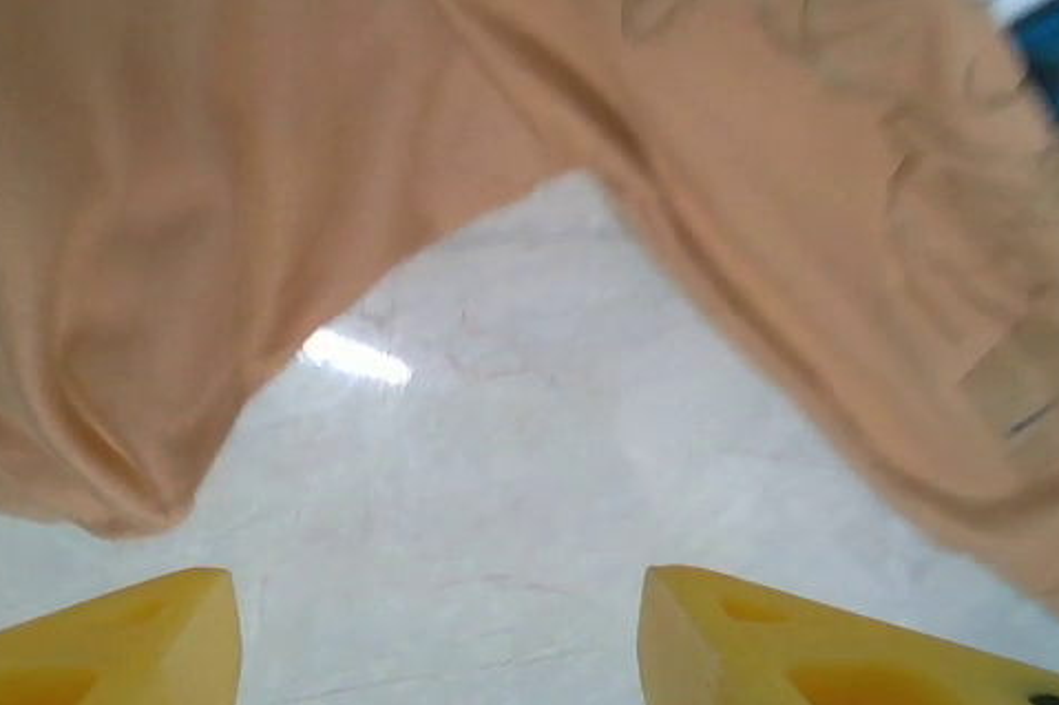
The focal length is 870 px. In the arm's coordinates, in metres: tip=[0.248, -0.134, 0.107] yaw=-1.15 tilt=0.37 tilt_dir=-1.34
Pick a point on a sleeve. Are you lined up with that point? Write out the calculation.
Sleeve: at (69, 372)
Going straight down, the gripper lands at: (263, 246)
Offset right in the image ~ -0.039 m
Offset up in the image ~ -0.016 m
Image right, in the arm's axes = (cos(yaw), sin(yaw)) = (cos(-1.15), sin(-1.15)) = (0.408, -0.913)
Image up, in the arm's axes = (-sin(yaw), cos(yaw)) = (0.913, 0.408)
Move = offset right * image right + offset up * image up = -0.039 * (0.408, -0.913) + (-0.016) * (0.913, 0.408) = (-0.031, 0.029) m
Target = tip + move = (0.248, -0.134) + (-0.031, 0.029) = (0.217, -0.105) m
Length of the move = sqrt((-0.031)**2 + 0.029**2) = 0.042 m
Lined up (within 0.02 m)? 0.042 >= 0.02, so no
